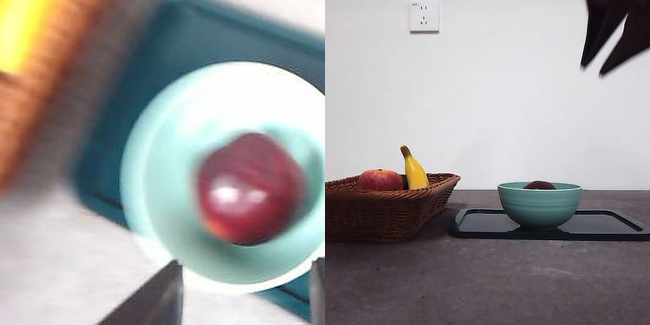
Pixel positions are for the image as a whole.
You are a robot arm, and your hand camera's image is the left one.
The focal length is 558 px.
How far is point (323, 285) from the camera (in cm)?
10.6
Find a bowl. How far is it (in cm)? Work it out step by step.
Position in the image: (163, 136)
Opposite edges: (240, 62), (240, 293)
Apparent span = 293 - 62 = 231 px
True span ≈ 12.2 cm
Depth = focal length · true span / apparent span = 558 · 12.2 / 231 = 29.5 cm
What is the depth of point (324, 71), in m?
0.358
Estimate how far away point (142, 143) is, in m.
0.311
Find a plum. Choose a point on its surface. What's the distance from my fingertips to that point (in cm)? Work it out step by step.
Where the fingertips would meet: pixel (248, 278), depth ≈ 12.3 cm
Plum: pixel (249, 189), depth ≈ 28.5 cm
Forward = object depth - fingertip depth = 28.5 - 12.3 = 16.2 cm
Right of the fingertips ≈ 0.2 cm
Down from the fingertips ≈ -0.6 cm
Distance = √(forward² + right² + down²) = √(16.2² + 0.2² + (-0.6)²) = 16.2 cm
